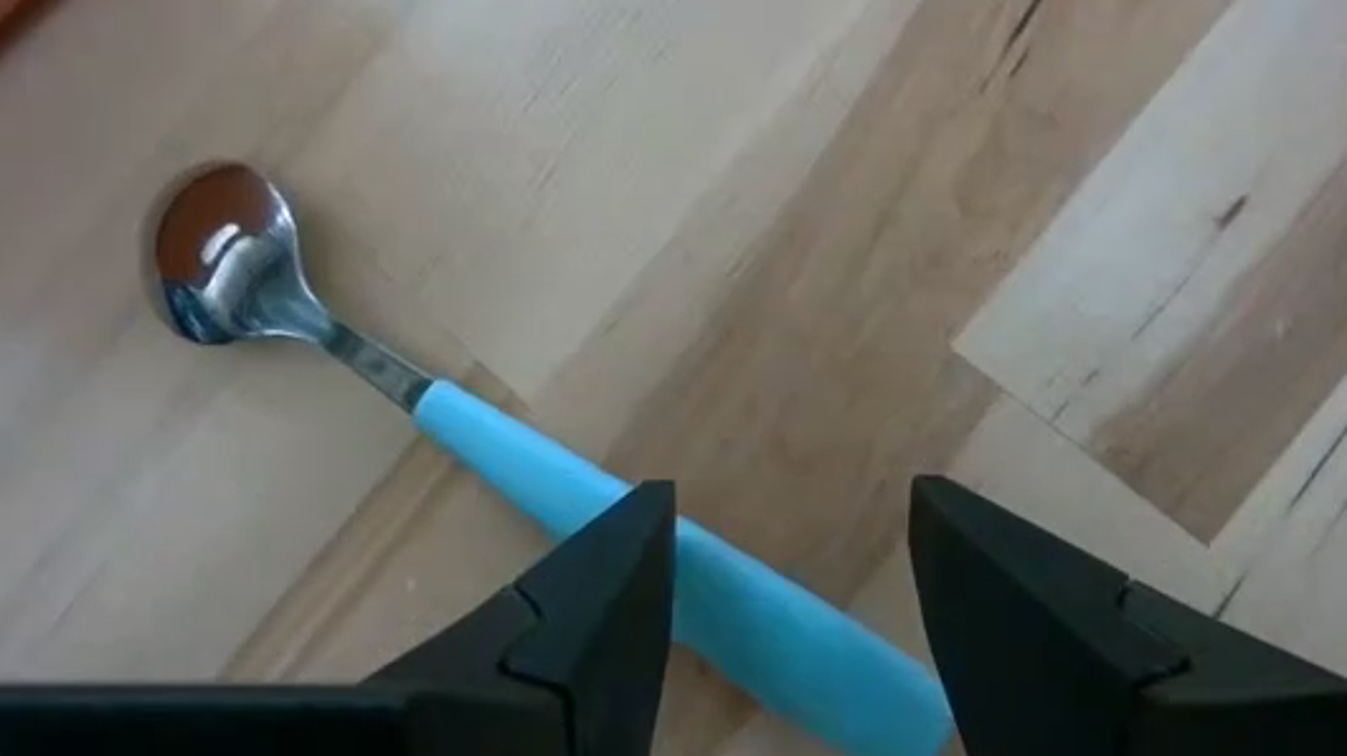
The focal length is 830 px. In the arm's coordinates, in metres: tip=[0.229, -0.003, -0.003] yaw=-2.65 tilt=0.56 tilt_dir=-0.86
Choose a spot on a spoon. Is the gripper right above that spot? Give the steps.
Spoon: pixel (787, 648)
Going straight down, the gripper lands at: (808, 520)
Gap right in the image ~ -0.003 m
Gap up in the image ~ -0.016 m
Image right, in the arm's axes = (cos(yaw), sin(yaw)) = (cos(-2.65), sin(-2.65)) = (-0.882, -0.472)
Image up, in the arm's axes = (-sin(yaw), cos(yaw)) = (0.472, -0.882)
Move = gap right * image right + gap up * image up = -0.003 * (-0.882, -0.472) + (-0.016) * (0.472, -0.882) = (-0.005, 0.016) m
Goal = tip + move = (0.229, -0.003) + (-0.005, 0.016) = (0.224, 0.013) m
Distance to move = sqrt((-0.005)**2 + 0.016**2) = 0.017 m
Lined up (within 0.02 m)? 0.017 < 0.02, so yes
